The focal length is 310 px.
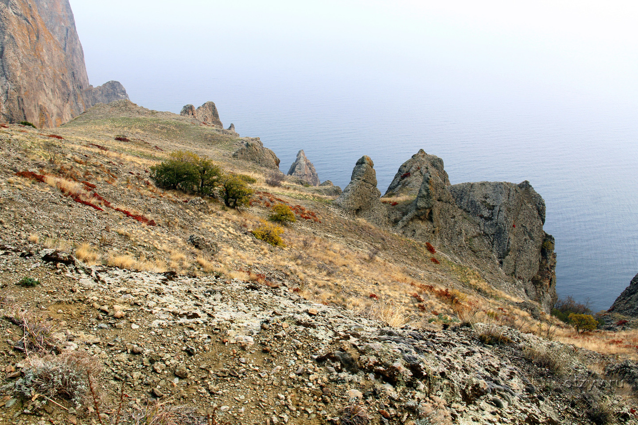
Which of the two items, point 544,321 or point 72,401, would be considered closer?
point 72,401

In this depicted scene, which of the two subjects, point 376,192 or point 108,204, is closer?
point 108,204

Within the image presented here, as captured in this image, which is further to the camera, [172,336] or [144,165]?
[144,165]

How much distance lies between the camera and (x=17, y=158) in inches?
529

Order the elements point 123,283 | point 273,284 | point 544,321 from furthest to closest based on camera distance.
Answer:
point 544,321, point 273,284, point 123,283

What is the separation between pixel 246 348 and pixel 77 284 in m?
3.91

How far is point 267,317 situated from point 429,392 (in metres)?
3.75

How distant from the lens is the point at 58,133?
101ft

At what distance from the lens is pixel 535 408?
235 inches

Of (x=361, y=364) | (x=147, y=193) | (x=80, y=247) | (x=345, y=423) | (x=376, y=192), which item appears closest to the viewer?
(x=345, y=423)

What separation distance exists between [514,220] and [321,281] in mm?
29633

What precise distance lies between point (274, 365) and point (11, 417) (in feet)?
10.9

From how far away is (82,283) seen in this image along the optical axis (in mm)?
6562

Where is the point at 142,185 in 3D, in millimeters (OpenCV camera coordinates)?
(-10323, -1571, 17969)

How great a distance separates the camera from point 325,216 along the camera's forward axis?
28.7 m

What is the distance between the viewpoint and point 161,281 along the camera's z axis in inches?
338

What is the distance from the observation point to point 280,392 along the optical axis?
4.80 metres

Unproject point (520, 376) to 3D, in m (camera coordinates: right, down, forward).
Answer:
(4.58, 3.74, 6.96)

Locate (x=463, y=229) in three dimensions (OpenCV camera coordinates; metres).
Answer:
(15.97, 1.89, 33.94)

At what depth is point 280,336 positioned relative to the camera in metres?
6.30

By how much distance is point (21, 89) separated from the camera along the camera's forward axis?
67.5 metres

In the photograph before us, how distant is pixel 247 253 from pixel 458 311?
387 inches

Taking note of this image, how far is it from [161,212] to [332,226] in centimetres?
1514
